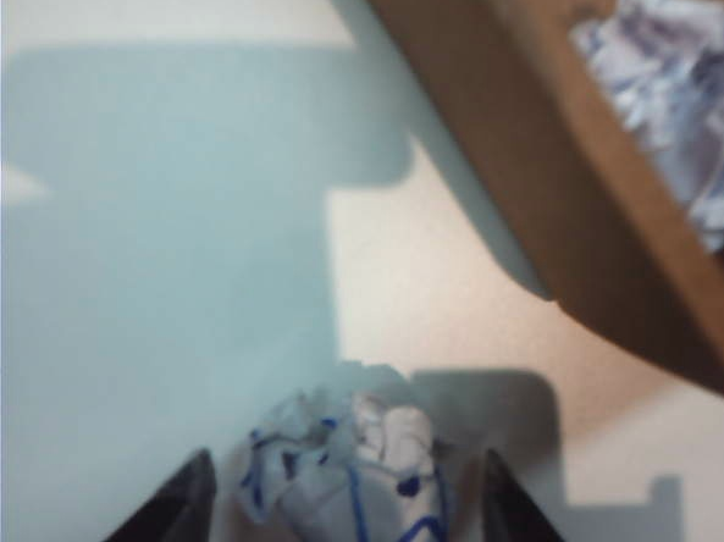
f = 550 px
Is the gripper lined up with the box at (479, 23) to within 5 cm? no
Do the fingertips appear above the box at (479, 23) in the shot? no
